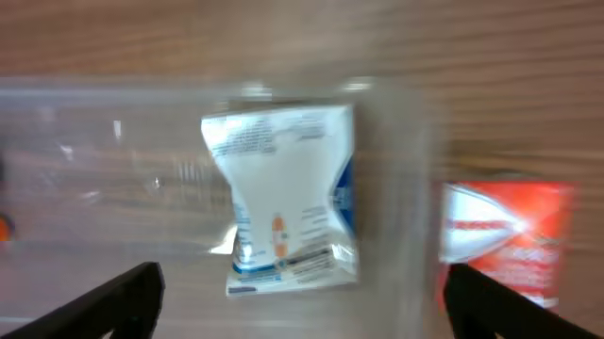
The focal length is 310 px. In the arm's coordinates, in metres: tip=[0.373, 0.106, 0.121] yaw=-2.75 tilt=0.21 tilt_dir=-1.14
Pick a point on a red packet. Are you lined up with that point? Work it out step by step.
Red packet: pixel (506, 216)
Going straight down, the gripper lands at: (301, 200)
Gap right in the image ≈ 0.122 m
Gap up in the image ≈ -0.013 m
Image right, in the arm's axes = (cos(yaw), sin(yaw)) = (cos(-2.75), sin(-2.75)) = (-0.924, -0.382)
Image up, in the arm's axes = (-sin(yaw), cos(yaw)) = (0.382, -0.924)
Move = gap right × image right + gap up × image up = 0.122 × (-0.924, -0.382) + (-0.013) × (0.382, -0.924) = (-0.118, -0.035) m
New position = tip + move = (0.373, 0.106) + (-0.118, -0.035) = (0.255, 0.071) m
Length of the move = √((-0.118)² + (-0.035)²) = 0.123 m
Lined up (within 0.02 m)? 0.123 ≥ 0.02, so no
